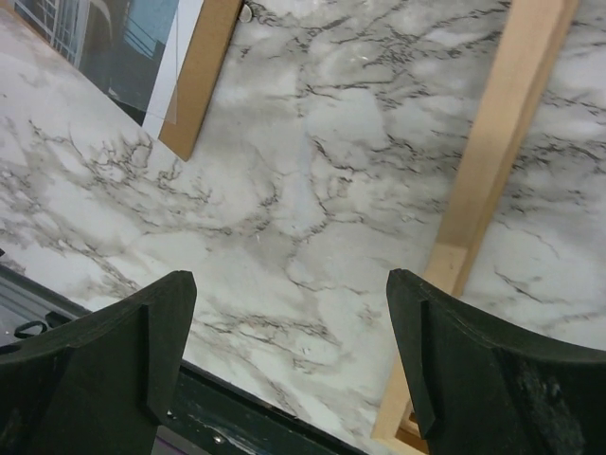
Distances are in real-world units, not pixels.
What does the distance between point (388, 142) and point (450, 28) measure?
0.053 metres

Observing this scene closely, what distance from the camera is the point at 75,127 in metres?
0.291

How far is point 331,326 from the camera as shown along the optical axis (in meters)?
0.253

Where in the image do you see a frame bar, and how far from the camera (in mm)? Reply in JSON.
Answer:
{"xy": [494, 142], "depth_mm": 141}

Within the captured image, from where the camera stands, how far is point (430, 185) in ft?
0.586

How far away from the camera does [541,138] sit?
14.9cm

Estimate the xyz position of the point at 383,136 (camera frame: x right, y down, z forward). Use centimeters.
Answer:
(3.8, -4.5, 17.9)

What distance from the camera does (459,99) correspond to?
0.514ft

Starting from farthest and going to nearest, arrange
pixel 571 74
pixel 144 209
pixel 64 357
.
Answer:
pixel 144 209 → pixel 571 74 → pixel 64 357

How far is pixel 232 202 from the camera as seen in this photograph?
0.246 meters

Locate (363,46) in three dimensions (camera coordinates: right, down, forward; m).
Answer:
(0.026, -0.082, 0.166)

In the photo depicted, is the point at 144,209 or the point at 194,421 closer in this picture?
the point at 144,209

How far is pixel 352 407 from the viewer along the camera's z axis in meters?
0.281

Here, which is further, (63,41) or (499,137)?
(63,41)

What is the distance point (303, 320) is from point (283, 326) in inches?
0.83

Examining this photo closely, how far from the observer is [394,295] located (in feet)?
0.464

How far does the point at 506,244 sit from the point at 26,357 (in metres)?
0.181

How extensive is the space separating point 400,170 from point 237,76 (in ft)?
0.334
